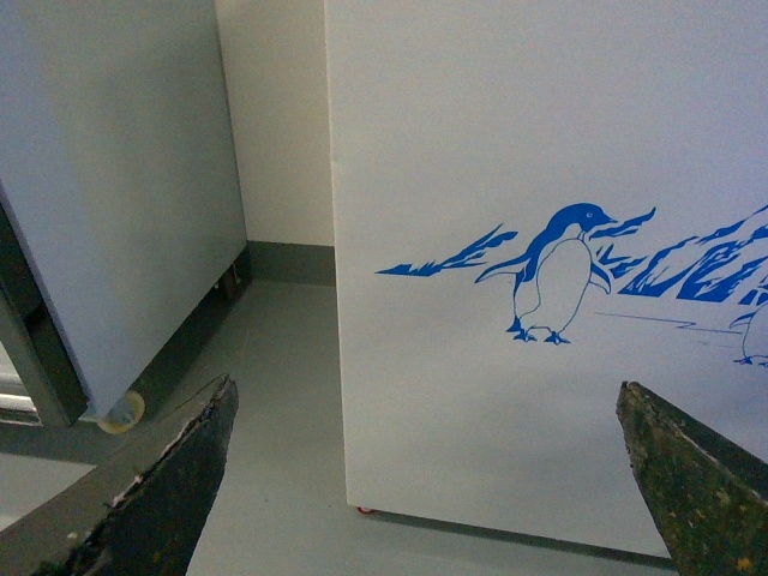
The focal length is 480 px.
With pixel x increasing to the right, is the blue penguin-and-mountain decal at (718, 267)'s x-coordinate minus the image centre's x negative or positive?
positive
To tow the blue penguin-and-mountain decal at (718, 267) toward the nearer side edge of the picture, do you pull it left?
no
